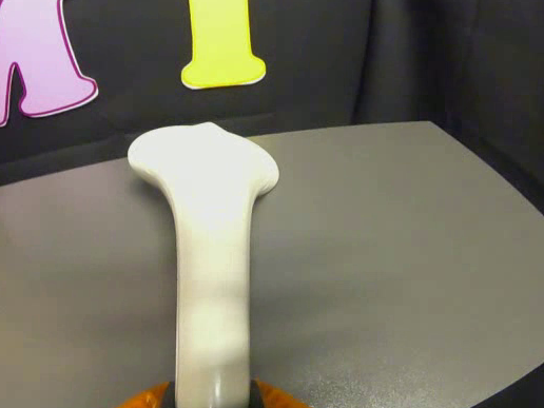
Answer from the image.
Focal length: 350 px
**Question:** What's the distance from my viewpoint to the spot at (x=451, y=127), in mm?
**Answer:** From the lens, the spot at (x=451, y=127) is about 569 millimeters away.

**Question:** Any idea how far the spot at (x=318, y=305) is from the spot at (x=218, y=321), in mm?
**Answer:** distance from the spot at (x=318, y=305) to the spot at (x=218, y=321) is roughly 70 millimeters

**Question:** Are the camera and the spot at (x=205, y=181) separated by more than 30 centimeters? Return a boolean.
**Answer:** False

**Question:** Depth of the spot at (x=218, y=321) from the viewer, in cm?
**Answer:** Relative to the camera, the spot at (x=218, y=321) sits at a depth of 13.2 centimeters.

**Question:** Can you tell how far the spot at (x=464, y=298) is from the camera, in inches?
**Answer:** Seen from the camera, the spot at (x=464, y=298) lies at a depth of 7.0 inches.

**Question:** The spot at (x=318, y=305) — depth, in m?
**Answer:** The distance from the camera to the spot at (x=318, y=305) is 0.182 meters.

